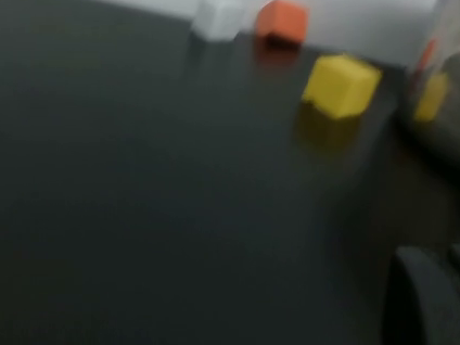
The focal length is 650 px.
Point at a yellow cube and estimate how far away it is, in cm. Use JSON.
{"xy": [342, 85], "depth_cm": 49.4}
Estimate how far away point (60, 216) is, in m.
0.299
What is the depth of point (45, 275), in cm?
26.1
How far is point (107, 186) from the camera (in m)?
0.333
